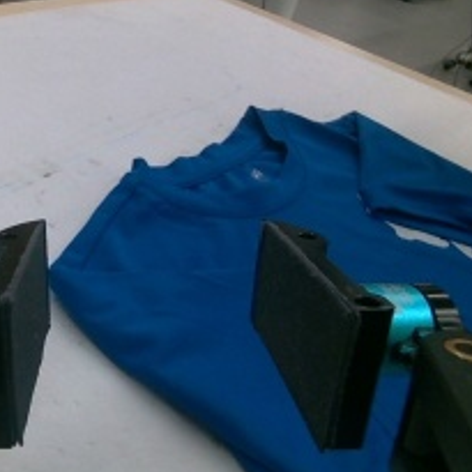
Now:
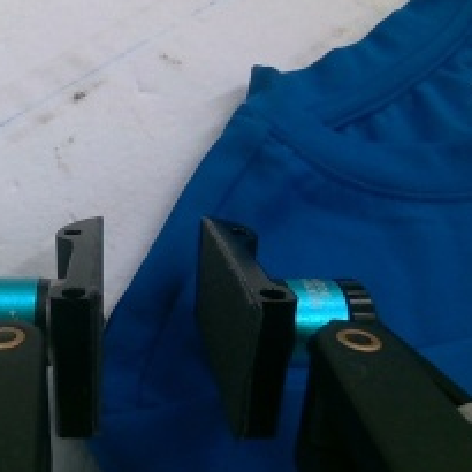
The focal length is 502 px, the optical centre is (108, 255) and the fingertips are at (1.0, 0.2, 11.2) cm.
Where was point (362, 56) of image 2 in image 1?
[195, 161]
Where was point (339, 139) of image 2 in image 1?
[180, 190]
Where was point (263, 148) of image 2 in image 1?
[136, 189]
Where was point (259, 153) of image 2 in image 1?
[134, 191]
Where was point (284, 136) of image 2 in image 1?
[148, 185]
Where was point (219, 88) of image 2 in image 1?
[119, 173]
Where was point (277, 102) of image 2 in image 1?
[145, 172]
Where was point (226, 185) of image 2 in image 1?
[119, 204]
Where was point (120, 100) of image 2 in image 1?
[68, 177]
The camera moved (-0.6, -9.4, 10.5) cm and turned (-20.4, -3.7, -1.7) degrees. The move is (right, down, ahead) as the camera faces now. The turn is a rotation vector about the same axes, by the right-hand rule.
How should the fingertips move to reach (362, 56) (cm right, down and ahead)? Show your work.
Match in image 1: (195, 161)
Lens distortion: small
Without the rotation = (195, 161) rotated by (20.4, 3.7, 1.7) degrees = (251, -46)
Shift in x = 251 - 362 = -111 px
Pixels from centre = 251 - 108 = 143 px
Depth = (focal length * move right - pixels from centre * move ahead) / shift = (502 * (-0.6) - 143 * 10.5) / (-111) = (-301.2 - 1501.5) / (-111) = -1802.7 / (-111) = 16.2 cm
Right of the camera = (x - centre x) * depth / focal length = (362 - 108) * 16.2 / 502 = 8.2 cm
Down from the camera = (y - centre y) * depth / focal length = (56 - 255) * 16.2 / 502 = -6.4 cm
From the fingertips = (right, down, depth) - fingertips = (8.2, -6.4, 16.2) - (1.0, 0.2, 11.2) = (7.2, -6.6, 5.0) cm
Between the fingers? no
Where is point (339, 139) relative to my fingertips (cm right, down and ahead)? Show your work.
Match in image 1: (180, 190)
Lens distortion: small
Without the rotation = (180, 190) rotated by (20.4, 3.7, 1.7) degrees = (230, -9)
Shift in y = -9 - 139 = -148 px
Pixels from centre = -9 - 255 = -264 px
Depth = (focal length * move down - pixels from centre * move ahead) / shift = (502 * (-9.4) - (-264) * 10.5) / (-148) = (-4718.8 - (-2772)) / (-148) = -1946.8 / (-148) = 13.2 cm
Right of the camera = (x - centre x) * depth / focal length = (339 - 108) * 13.2 / 502 = 6.1 cm
Down from the camera = (y - centre y) * depth / focal length = (139 - 255) * 13.2 / 502 = -3.1 cm
From the fingertips = (right, down, depth) - fingertips = (6.1, -3.1, 13.2) - (1.0, 0.2, 11.2) = (5.1, -3.3, 2.0) cm
Between the fingers? no
